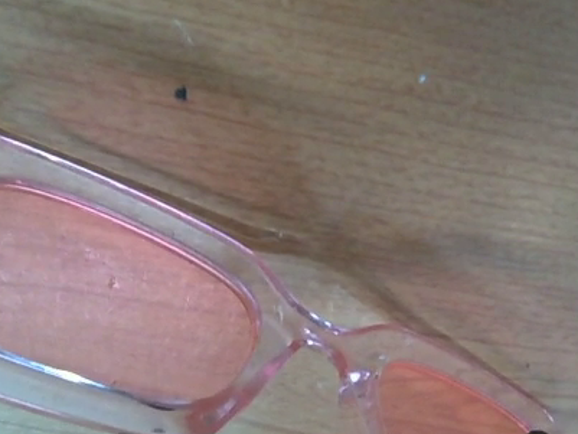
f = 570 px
[request] What distance separates pixel (82,297) from the camera, in inches?
[reply] It's 4.7 inches away.
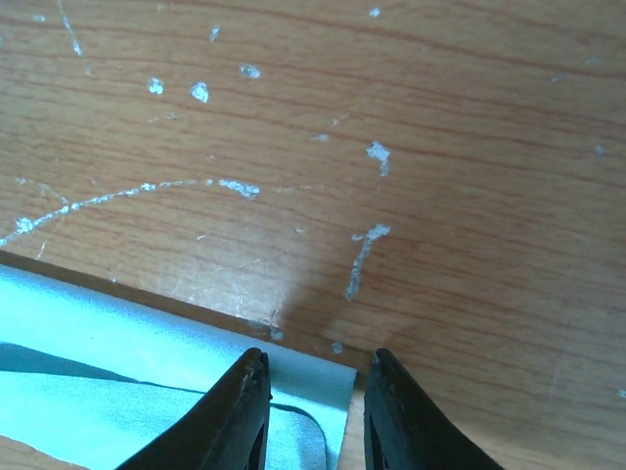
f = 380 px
[request] What distance separates pixel (125,276) from the camera, in inches?
[reply] It's 4.3 inches away.
